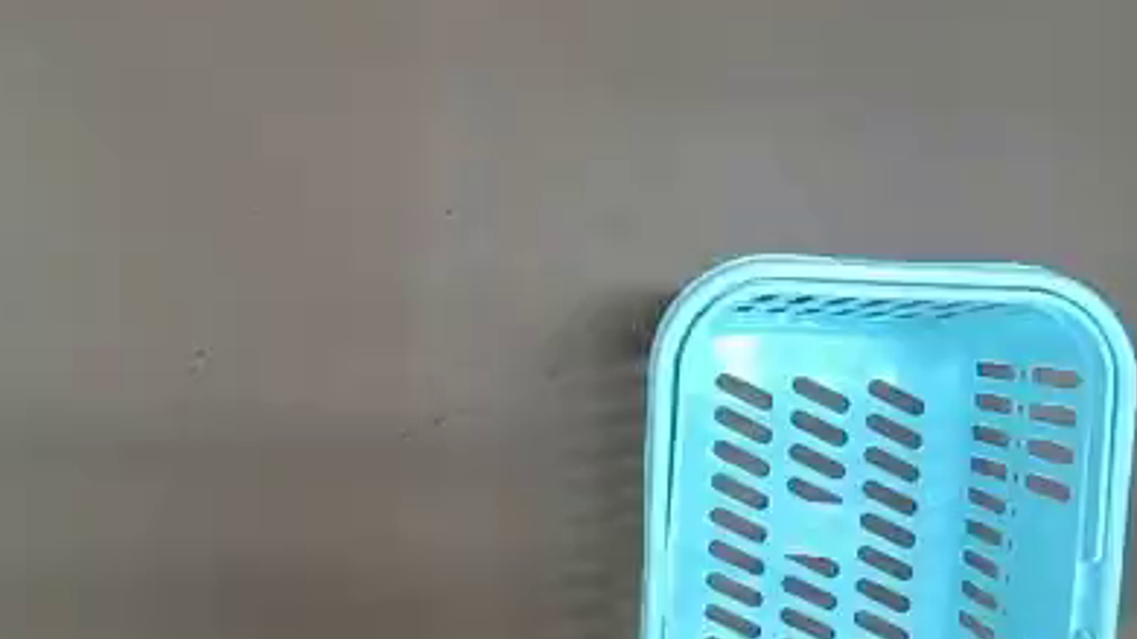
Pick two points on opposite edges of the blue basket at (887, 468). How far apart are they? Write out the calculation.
Actual size ≈ 19.9 cm
Opposite edges: (645, 572), (1117, 593)
Apparent size = sqrt((1117 - 645)^2 + (593 - 572)^2) = 472 px
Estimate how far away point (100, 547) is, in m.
0.62
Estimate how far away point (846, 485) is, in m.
0.62
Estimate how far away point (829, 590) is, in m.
0.62
